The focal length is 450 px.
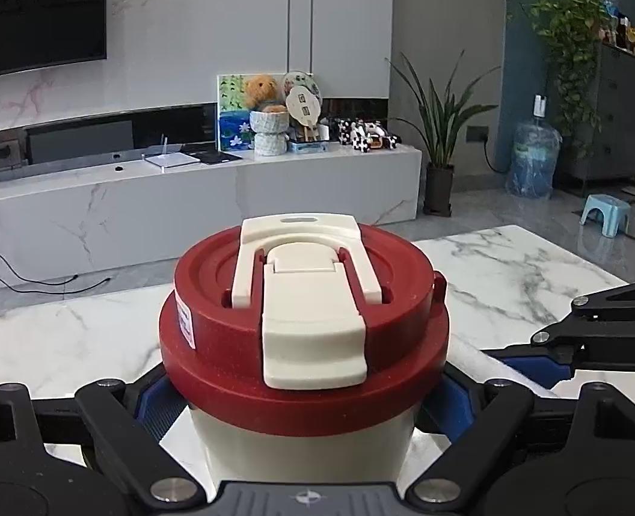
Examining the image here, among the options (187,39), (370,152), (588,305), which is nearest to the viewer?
(588,305)

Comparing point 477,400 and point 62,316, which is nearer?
point 477,400

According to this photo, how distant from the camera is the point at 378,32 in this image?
1.64 meters

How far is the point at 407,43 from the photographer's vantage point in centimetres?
172.9

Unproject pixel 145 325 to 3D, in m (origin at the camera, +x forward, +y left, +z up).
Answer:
(0.395, 0.160, -0.063)

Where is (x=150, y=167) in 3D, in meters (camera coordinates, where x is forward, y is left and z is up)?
(1.327, 0.523, 0.284)

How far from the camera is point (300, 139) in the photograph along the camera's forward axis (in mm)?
1549

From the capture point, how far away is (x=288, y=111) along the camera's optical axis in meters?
1.51

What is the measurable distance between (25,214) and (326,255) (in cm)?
131.5

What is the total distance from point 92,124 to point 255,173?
598mm

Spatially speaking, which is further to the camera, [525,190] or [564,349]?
[525,190]

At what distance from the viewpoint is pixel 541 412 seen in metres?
0.09

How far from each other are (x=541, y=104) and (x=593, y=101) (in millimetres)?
375

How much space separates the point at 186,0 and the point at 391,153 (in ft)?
3.00

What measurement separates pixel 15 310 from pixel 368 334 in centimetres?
45.2

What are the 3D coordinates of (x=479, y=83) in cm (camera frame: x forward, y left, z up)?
(197.2, -79.1, 84.1)

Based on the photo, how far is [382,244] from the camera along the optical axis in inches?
4.98

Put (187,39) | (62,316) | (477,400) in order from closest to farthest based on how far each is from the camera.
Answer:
(477,400)
(62,316)
(187,39)

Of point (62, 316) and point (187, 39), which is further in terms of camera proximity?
point (187, 39)

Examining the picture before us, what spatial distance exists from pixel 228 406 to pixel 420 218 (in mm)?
1752

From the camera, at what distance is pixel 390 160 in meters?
1.60

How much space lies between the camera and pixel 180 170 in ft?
4.28

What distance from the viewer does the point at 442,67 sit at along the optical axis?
6.057ft
